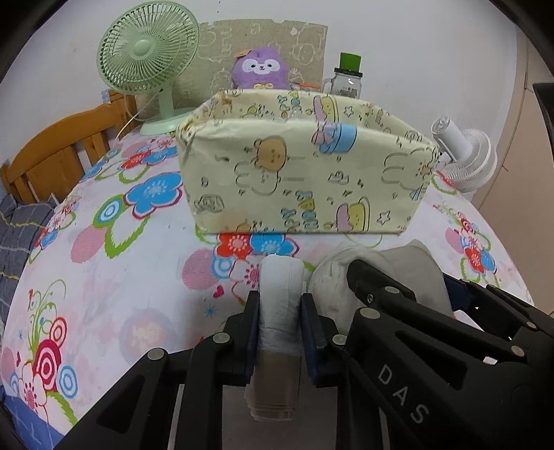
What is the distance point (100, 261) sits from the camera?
6.04 inches

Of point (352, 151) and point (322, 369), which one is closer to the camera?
point (322, 369)

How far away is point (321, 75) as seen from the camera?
514 mm

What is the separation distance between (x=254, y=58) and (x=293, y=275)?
21.25 inches

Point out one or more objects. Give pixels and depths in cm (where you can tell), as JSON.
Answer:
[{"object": "green desk fan", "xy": [148, 54]}, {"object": "narrow rolled pack", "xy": [280, 298], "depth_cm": 10.6}]

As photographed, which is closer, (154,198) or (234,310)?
(234,310)

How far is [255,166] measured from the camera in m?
0.13

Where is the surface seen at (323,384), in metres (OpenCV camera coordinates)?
(0.017, 0.056, 0.060)

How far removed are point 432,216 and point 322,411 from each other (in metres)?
0.24

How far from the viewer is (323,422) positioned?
8.0cm

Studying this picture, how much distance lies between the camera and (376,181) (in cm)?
14.5

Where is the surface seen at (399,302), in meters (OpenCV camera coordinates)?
(0.049, 0.030, 0.071)

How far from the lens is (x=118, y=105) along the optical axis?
42.2 centimetres

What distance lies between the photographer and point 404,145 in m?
0.12

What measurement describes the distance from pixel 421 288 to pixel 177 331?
150mm

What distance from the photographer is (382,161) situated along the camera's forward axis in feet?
0.43

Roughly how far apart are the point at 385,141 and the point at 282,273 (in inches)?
4.25

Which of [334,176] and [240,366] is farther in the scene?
[334,176]
